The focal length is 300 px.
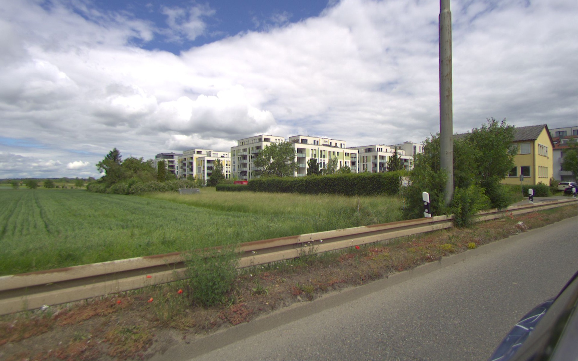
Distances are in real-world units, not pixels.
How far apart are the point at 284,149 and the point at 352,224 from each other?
5010cm

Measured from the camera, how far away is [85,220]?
57.7ft

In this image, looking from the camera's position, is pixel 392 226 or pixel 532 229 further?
pixel 392 226

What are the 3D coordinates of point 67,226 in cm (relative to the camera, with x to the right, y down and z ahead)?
(-1000, 221, 1372)

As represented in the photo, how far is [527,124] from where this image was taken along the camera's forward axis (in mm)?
49728

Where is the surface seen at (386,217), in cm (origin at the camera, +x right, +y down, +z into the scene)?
(576, 222, 1701)

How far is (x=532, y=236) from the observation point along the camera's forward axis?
8.00 metres

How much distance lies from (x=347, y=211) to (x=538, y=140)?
143 feet

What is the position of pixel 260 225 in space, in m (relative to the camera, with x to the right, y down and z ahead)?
(-1.12, 2.16, 13.77)

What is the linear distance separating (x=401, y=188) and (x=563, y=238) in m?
4.29

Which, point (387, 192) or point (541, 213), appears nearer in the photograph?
point (541, 213)

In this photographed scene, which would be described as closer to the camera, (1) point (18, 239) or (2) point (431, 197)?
(2) point (431, 197)

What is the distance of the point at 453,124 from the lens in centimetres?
760

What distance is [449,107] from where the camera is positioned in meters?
7.63

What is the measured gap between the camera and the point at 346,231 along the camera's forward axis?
14.3 meters

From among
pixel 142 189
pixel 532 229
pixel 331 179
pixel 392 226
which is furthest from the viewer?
pixel 142 189

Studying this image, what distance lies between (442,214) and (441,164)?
1.73 metres

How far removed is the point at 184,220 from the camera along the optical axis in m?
17.0

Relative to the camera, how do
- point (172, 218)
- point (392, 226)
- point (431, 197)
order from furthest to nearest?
point (172, 218) > point (392, 226) > point (431, 197)

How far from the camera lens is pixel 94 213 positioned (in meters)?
21.7

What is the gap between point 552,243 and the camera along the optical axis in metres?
7.12

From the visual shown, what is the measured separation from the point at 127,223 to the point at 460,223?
15049 millimetres

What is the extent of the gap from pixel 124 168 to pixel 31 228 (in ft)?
230
